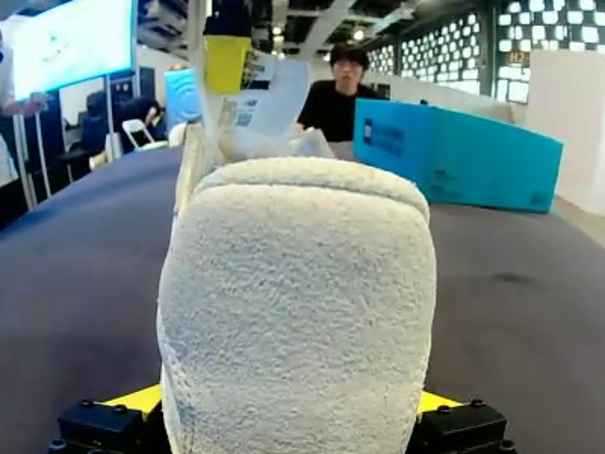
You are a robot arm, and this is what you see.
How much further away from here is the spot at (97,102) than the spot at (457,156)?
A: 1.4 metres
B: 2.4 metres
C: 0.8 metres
B
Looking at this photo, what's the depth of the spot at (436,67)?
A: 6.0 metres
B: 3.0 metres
A
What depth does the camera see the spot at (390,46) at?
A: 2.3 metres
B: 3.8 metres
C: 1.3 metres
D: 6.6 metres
D
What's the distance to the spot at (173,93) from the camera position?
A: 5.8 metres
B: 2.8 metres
B
